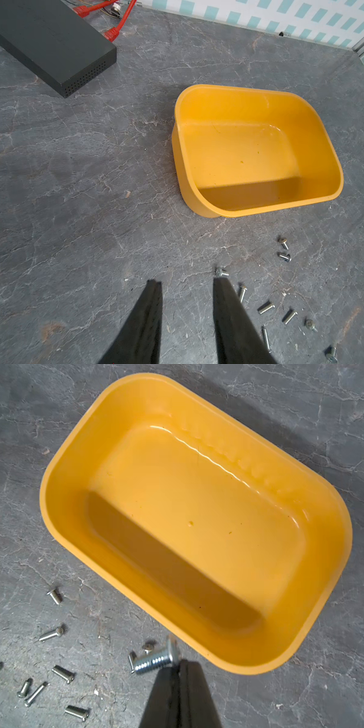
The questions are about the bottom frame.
Q1. what depth is the screw at (154, 659) at
Roughly is fine.
A1. 259 mm

Q2. width of the yellow storage box at (196, 496)? Roughly is fine.
A2. 165 mm

Q3. What size is the yellow storage box at (196, 496) along its longest edge? Roughly is fine.
A3. 247 mm

Q4. Give an estimate of the distance between the screw at (154, 659) and the yellow storage box at (196, 496). Roughly is fine.
A4. 157 mm

